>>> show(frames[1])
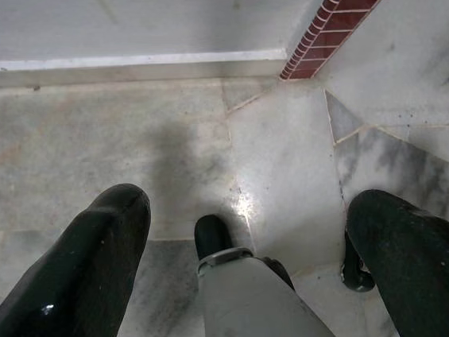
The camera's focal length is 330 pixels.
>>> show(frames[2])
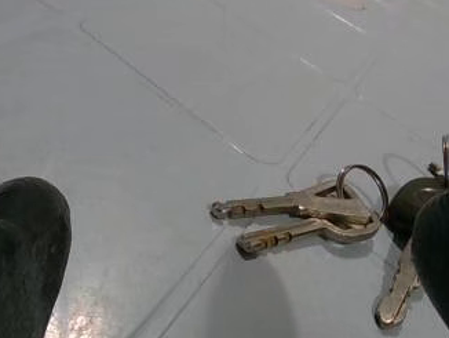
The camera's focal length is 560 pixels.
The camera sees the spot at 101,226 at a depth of 0.142 meters.
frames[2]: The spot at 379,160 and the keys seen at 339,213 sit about 0.059 meters from each other.
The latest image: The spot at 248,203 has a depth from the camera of 0.168 meters.
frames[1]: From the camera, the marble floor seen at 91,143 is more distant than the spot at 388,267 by 0.566 meters.
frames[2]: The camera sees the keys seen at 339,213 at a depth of 0.178 meters.
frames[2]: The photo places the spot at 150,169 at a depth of 0.168 meters.
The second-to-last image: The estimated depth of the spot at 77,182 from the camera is 0.644 meters.
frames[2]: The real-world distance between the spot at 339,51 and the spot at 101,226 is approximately 0.223 meters.
